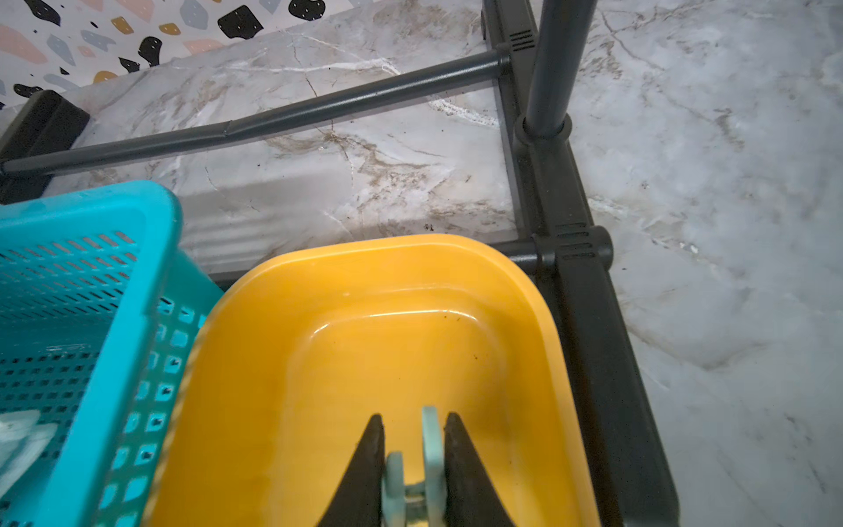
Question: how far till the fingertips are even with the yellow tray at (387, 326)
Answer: 0.087m

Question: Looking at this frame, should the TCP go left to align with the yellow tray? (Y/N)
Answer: Y

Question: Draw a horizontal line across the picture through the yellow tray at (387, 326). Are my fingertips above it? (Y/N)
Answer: N

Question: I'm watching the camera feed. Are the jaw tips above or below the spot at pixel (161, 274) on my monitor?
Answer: below

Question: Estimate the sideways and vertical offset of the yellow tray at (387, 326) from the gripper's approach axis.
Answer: 0.019m to the left, 0.030m down

